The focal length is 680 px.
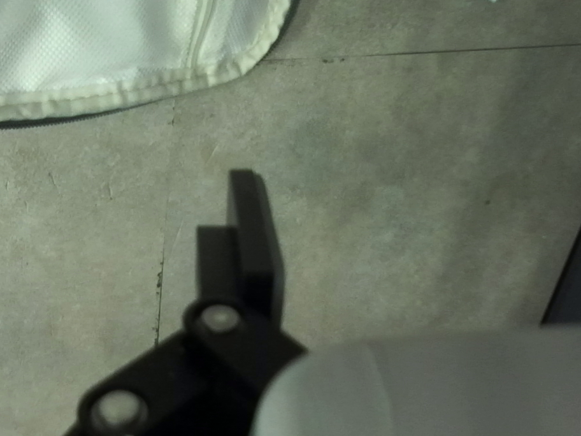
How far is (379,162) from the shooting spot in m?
0.407

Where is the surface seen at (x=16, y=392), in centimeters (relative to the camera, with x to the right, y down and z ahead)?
(-15.8, 10.2, 38.3)

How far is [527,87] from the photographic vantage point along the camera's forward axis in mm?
425

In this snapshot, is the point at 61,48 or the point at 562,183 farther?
the point at 562,183

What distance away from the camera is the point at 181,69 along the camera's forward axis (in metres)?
0.298

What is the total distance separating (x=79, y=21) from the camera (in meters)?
0.256

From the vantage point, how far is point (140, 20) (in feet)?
0.888

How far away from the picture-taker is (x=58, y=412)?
0.405 m

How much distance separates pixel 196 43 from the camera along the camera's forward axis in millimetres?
295

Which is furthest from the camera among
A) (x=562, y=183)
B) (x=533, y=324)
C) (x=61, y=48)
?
(x=533, y=324)

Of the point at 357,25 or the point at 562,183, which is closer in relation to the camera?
the point at 357,25

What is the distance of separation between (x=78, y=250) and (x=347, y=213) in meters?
0.162

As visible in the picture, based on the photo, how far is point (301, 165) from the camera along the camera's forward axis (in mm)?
384

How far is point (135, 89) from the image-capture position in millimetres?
283

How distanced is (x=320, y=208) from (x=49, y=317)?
0.547 ft

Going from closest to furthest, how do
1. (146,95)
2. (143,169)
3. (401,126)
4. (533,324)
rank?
(146,95) < (143,169) < (401,126) < (533,324)

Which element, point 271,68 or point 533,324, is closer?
point 271,68

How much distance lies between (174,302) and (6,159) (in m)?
0.138

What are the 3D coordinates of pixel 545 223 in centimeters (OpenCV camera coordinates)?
(16.8, 0.2, 50.3)

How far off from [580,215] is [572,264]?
0.045 m

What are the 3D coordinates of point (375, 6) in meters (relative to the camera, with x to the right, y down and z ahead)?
(0.042, -0.106, 0.350)

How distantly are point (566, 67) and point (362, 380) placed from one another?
0.395m

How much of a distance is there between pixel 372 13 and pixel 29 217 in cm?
20.0
